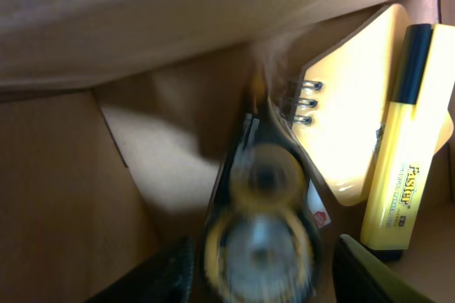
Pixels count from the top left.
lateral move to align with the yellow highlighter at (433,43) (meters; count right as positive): 0.073
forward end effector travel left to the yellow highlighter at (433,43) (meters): 0.051
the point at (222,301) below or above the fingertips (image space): below
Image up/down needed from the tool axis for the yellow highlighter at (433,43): up
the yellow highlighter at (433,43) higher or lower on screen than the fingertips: higher
